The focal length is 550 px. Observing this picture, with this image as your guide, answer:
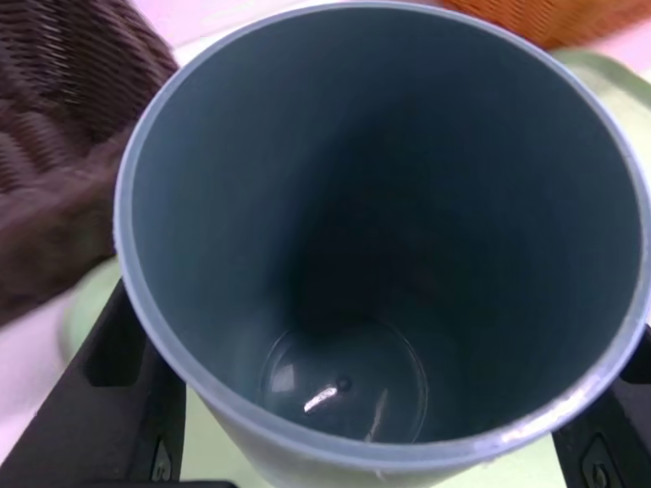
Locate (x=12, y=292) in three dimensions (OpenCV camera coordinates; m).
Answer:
(-0.140, 0.022, 0.238)

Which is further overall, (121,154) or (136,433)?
(121,154)

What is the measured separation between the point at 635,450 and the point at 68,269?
0.794ft

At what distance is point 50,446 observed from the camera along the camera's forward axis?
72 millimetres

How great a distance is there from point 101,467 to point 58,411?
13mm

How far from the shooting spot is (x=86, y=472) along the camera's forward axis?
6.9 centimetres

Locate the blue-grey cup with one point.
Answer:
[384,250]

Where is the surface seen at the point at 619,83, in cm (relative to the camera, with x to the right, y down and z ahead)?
(20.0, -11.0, 37.5)

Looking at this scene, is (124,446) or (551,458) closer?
(124,446)

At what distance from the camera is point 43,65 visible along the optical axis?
1.076 ft

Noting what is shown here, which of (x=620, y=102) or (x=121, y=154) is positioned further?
(x=620, y=102)

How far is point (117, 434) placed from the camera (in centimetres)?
7.4

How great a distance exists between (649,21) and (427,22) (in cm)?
42.3

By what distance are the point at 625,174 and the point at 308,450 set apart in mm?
60

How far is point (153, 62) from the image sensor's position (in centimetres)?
23.5

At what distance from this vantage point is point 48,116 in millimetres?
340

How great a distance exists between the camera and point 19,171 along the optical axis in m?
0.32

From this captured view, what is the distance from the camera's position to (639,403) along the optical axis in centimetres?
8.2
